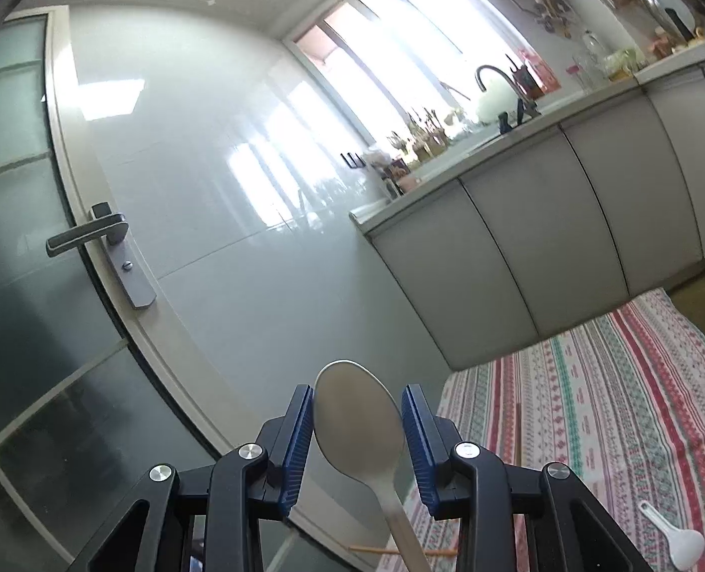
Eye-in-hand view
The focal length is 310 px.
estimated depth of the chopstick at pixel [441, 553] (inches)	8.6
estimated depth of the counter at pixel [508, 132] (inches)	31.2
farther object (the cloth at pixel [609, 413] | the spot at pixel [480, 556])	cloth at pixel [609, 413]
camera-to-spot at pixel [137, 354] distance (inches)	12.5
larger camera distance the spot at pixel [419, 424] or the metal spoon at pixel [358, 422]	metal spoon at pixel [358, 422]
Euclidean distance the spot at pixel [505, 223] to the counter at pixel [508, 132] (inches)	12.2
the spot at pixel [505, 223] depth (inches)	36.3
